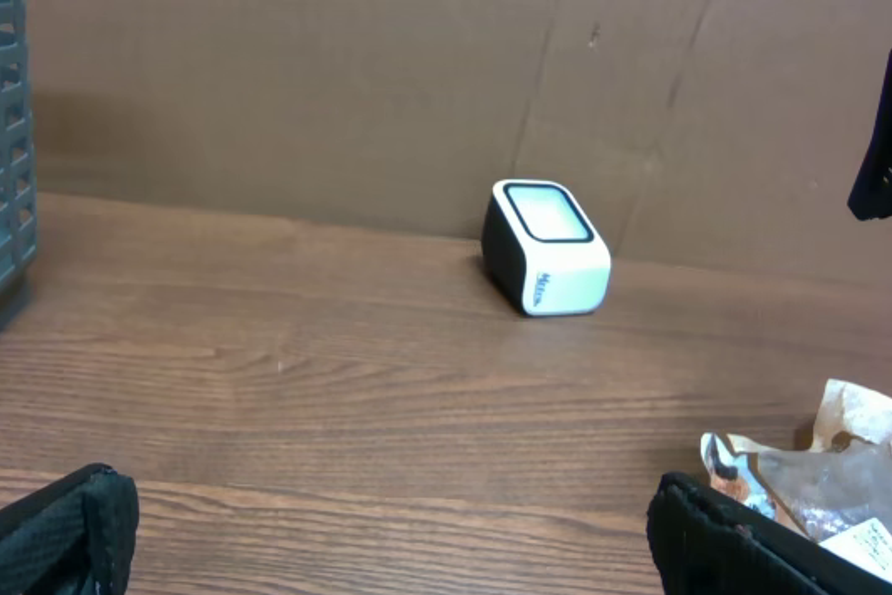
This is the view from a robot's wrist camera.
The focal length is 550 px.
How big a vertical shift, in the tool frame, aims the gripper at the white label at (864, 543)? Report lengths in m. No need to be exact. In the gripper frame, the vertical correction needed to align with the white label at (864, 543) is 0.15 meters down.
lateral offset of the white label at (864, 543) from the gripper fingers? Report lengths in m. No need to be exact. Measured left/right from the fingertips, the white label at (864, 543) sits 0.23 meters to the right.
How far ahead of the fingertips, along the approach axis, is the white label at (864, 543)? Report lengths in m. No need to be exact. For the fingertips to be even with the white label at (864, 543), the arm must advance 0.12 meters.
